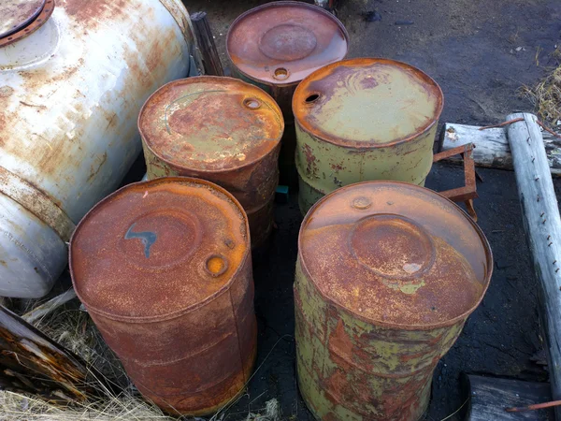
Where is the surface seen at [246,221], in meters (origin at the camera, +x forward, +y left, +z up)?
(2.29, 0.18, -0.06)

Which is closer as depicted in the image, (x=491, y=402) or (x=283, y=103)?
(x=491, y=402)

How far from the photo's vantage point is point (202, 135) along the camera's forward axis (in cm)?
274

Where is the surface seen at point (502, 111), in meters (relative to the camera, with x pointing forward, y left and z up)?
(5.05, -2.55, 1.13)

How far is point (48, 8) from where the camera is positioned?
2.77 metres

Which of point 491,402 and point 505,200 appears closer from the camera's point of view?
point 491,402

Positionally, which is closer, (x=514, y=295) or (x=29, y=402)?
(x=29, y=402)

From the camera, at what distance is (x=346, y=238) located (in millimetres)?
2150

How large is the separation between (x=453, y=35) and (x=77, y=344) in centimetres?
604

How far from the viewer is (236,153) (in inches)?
104

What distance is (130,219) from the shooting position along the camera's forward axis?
230 centimetres

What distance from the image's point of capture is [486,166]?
4.24 metres

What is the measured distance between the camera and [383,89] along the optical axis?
9.61 feet

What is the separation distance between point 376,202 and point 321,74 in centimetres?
121

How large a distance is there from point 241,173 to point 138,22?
67.7 inches

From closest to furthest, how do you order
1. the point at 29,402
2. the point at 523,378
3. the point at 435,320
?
the point at 435,320
the point at 29,402
the point at 523,378

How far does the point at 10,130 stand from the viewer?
8.56 ft

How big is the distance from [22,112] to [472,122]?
4.40 meters

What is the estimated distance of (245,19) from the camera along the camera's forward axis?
12.3 feet

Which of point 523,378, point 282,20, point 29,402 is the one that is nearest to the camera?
point 29,402

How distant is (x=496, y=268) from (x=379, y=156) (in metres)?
1.90

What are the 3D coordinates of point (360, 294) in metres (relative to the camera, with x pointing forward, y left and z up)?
(1.95, -0.35, -0.37)

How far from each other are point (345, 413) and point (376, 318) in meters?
1.06
